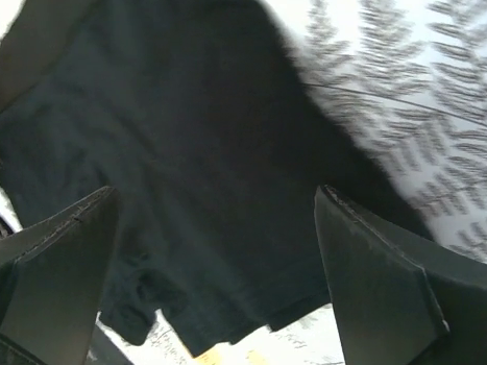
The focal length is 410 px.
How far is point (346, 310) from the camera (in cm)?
11.5
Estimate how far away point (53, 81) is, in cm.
23.6
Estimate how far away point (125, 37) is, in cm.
18.5
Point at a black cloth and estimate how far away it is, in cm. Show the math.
Position in the image: (174, 103)
Opposite edges: (79, 28), (294, 319)
Apparent size = √((294 − 79)² + (319 − 28)²) = 362 px
True size ≈ 17.0 cm
Depth = focal length × true size ÷ apparent size = 410 × 17.0 ÷ 362 = 19.3 cm
